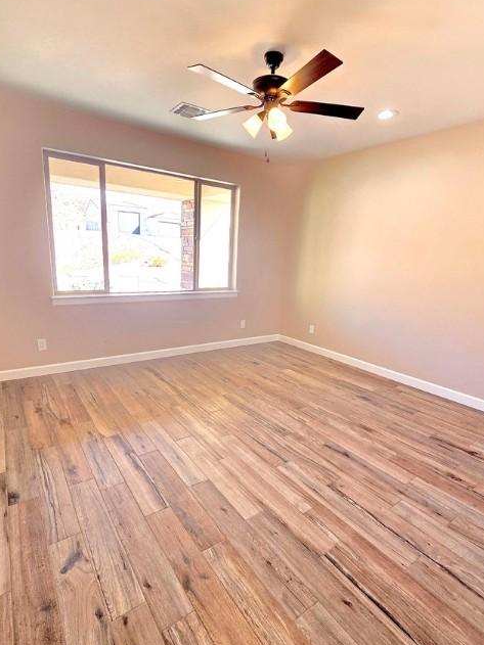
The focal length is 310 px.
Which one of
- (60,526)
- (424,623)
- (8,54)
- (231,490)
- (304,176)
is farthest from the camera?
(304,176)

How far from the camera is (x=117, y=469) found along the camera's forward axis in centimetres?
193

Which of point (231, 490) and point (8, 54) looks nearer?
point (231, 490)

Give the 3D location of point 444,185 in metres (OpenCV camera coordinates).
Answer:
(2.02, -1.36, 3.17)

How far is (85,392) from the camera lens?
9.64 feet

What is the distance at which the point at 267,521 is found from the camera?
1.60 m

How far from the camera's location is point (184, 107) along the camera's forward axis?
2842 mm

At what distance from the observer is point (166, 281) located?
403 cm

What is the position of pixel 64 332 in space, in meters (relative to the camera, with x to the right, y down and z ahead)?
(-1.91, 0.12, 3.33)

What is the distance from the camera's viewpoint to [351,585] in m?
1.31

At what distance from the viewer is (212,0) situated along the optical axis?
1646 mm

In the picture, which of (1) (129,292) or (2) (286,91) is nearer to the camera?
(2) (286,91)

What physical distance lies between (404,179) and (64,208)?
3635 millimetres

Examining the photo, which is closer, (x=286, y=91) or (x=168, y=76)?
(x=286, y=91)

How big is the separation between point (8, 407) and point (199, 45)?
3039 millimetres

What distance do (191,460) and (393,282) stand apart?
2989 millimetres

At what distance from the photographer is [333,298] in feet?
14.4

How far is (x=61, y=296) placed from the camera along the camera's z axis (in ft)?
10.7

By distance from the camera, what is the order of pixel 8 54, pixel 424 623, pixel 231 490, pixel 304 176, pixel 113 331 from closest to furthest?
pixel 424 623 → pixel 231 490 → pixel 8 54 → pixel 113 331 → pixel 304 176

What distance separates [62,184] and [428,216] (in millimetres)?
3807

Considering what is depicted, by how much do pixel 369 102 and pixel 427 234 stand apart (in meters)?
1.46

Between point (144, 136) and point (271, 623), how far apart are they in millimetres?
4087

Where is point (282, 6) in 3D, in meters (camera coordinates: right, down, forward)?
(0.21, -1.64, 1.66)
